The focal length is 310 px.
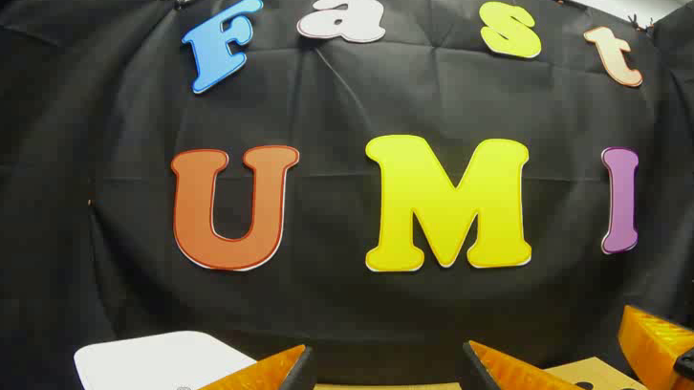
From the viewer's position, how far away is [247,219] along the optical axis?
24.30 inches

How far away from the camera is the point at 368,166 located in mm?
607

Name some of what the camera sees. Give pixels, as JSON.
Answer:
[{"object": "white bin lid", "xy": [150, 362]}]

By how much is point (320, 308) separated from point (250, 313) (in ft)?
0.514

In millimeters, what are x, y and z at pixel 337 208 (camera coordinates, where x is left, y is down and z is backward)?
(18, 30, -600)

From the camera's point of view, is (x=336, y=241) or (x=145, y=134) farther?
(x=145, y=134)

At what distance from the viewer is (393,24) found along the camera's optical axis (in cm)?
66.6

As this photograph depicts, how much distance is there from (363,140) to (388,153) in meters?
0.060

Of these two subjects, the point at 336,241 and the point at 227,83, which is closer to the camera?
the point at 336,241

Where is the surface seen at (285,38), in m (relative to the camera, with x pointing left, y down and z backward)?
(0.174, -0.462, -0.692)

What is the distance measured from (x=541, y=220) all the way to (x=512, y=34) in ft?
1.871

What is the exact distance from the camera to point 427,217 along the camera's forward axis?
575 mm

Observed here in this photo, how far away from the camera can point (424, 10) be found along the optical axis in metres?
0.667

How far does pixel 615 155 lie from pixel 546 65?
1.043ft

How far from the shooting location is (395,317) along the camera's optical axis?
1.823ft

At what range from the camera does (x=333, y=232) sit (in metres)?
0.593

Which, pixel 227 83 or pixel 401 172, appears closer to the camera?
pixel 401 172

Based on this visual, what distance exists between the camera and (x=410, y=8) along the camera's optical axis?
0.673 meters
